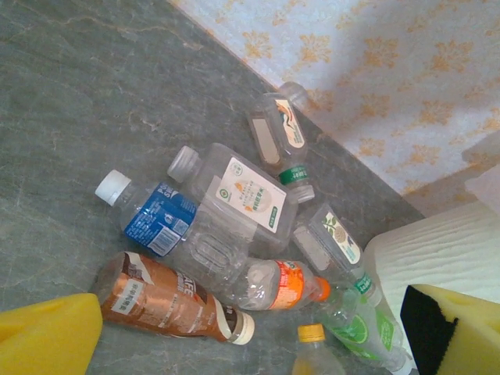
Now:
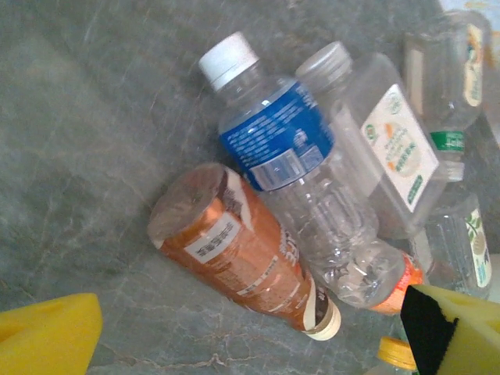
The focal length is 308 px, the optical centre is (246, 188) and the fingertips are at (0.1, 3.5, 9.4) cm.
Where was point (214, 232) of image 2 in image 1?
[125, 293]
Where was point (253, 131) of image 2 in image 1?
[139, 224]
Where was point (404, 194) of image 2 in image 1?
[264, 223]
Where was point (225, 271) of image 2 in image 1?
[143, 314]
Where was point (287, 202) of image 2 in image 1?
[178, 258]
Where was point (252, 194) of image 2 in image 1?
[150, 262]
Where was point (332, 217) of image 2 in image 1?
[210, 257]
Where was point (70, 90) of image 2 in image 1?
[15, 239]
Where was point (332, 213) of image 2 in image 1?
[209, 254]
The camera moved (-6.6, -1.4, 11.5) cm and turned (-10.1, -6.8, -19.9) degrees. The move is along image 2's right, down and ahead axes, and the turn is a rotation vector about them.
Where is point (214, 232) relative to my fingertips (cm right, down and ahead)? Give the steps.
In image 1: (125, 293)
Lens distortion: small
With the camera's turn undone = (125, 293) rotated by (10.1, 6.8, 19.9) degrees = (151, 196)
Parallax in x = 151 - 214 = -63 px
Pixels from centre = 151 - 246 = -95 px
Depth = (focal length * move right - pixels from centre * move ahead) / parallax = (308 * (-6.6) - (-95) * 11.5) / (-63) = (-2032.8 - (-1092.5)) / (-63) = -940.3 / (-63) = 14.9 cm
Right of the camera = (x - centre x) * depth / focal length = (214 - 246) * 14.9 / 308 = -1.5 cm
Down from the camera = (y - centre y) * depth / focal length = (232 - 188) * 14.9 / 308 = 2.1 cm
Offset = (right, down, depth) - fingertips = (-1.5, 2.1, 14.9) - (0.1, 3.5, 9.4) = (-1.6, -1.4, 5.5) cm
Between the fingers? no
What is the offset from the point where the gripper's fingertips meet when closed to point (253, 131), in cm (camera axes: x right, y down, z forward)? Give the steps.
In image 1: (139, 224)
Lens distortion: small
With the camera's turn undone = (139, 224) rotated by (10.1, 6.8, 19.9) degrees = (181, 139)
Parallax in x = 181 - 253 = -72 px
Pixels from centre = 181 - 246 = -65 px
Depth = (focal length * move right - pixels from centre * move ahead) / parallax = (308 * (-6.6) - (-65) * 11.5) / (-72) = (-2032.8 - (-747.5)) / (-72) = -1285.3 / (-72) = 17.9 cm
Right of the camera = (x - centre x) * depth / focal length = (253 - 246) * 17.9 / 308 = 0.4 cm
Down from the camera = (y - centre y) * depth / focal length = (131 - 188) * 17.9 / 308 = -3.3 cm
Offset = (right, down, depth) - fingertips = (0.4, -3.3, 17.9) - (0.1, 3.5, 9.4) = (0.3, -6.8, 8.5) cm
Between the fingers? no
